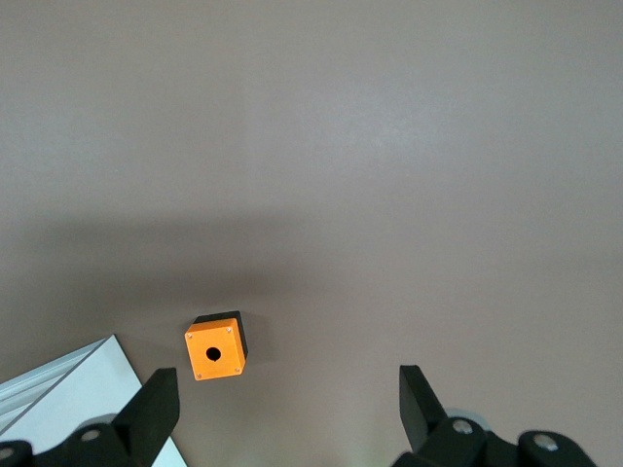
Counting only the direction the gripper points, the orange box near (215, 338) is ahead of the jaw tips by 37.8 centimetres.
The lateral shift required before the jaws line up with the orange box is 13.1 centimetres to the left.
